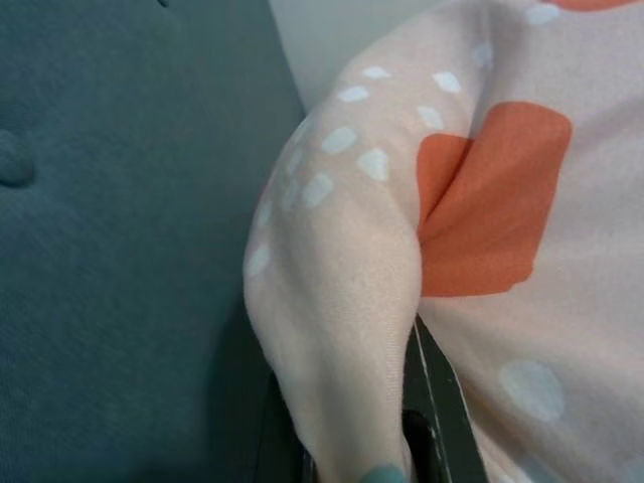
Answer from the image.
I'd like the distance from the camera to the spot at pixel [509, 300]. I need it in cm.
9.7 centimetres

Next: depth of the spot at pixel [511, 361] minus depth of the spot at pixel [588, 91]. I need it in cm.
-2.9 centimetres

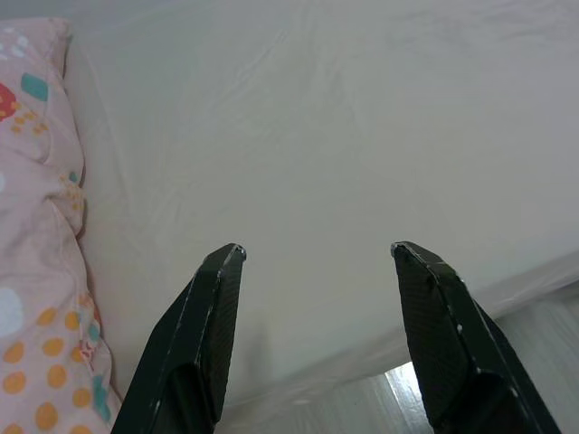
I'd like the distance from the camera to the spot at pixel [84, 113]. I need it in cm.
47.7 centimetres

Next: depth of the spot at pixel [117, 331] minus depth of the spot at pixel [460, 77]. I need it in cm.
-6.1 centimetres

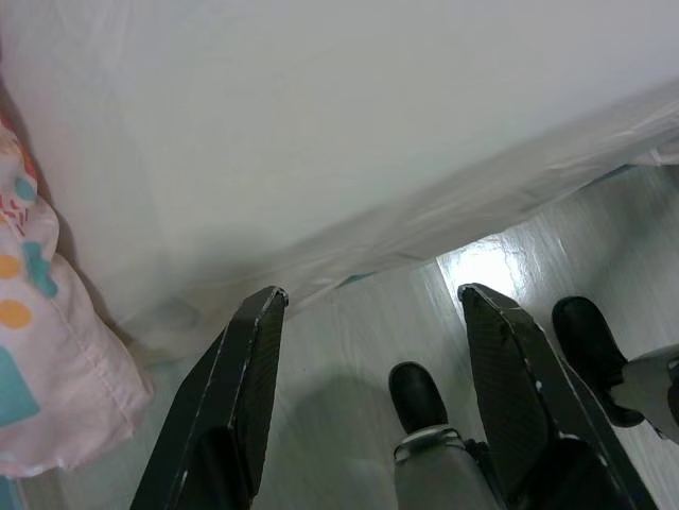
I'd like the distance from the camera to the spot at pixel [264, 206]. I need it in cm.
26.8 centimetres

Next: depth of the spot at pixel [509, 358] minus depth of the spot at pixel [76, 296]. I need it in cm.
-17.2 centimetres

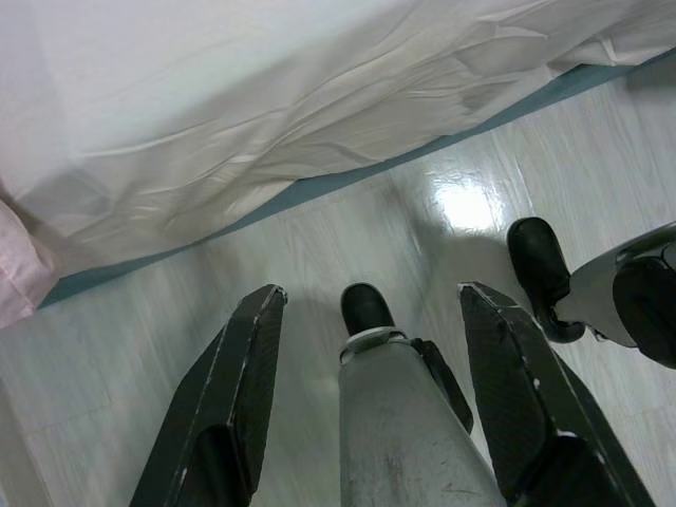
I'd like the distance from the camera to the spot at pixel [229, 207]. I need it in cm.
43.2 centimetres

